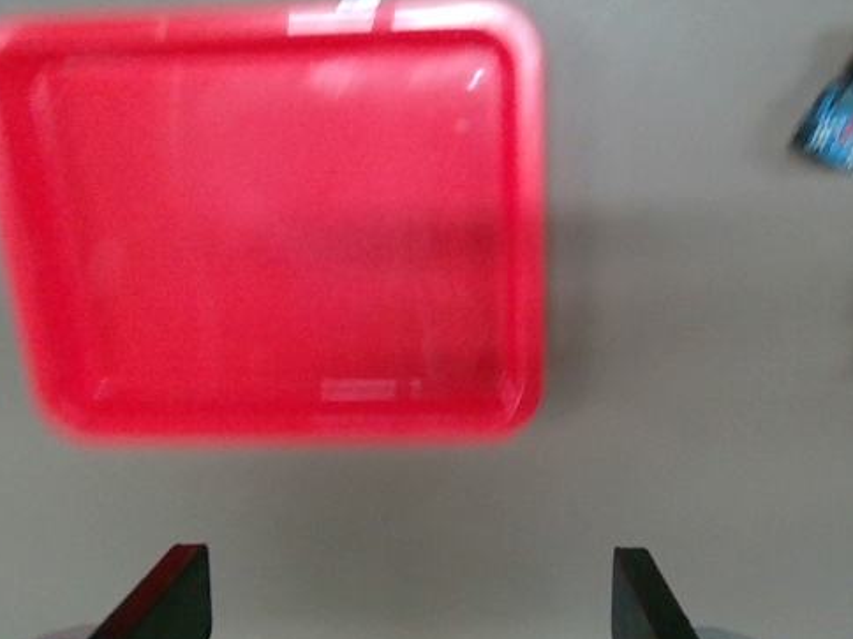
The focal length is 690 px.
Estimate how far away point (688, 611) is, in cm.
49.7
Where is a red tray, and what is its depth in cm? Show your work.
Pixel: (268, 212)
Edges: (251, 8), (258, 439)
Span in pixels = sqrt((258 - 251)**2 + (439 - 8)**2) = 431 px
Actual span ~ 26.2 cm
Depth = focal length * actual span / span in pixels = 690 * 26.2 / 431 = 41.9 cm
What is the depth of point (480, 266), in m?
0.434
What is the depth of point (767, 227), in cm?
42.2
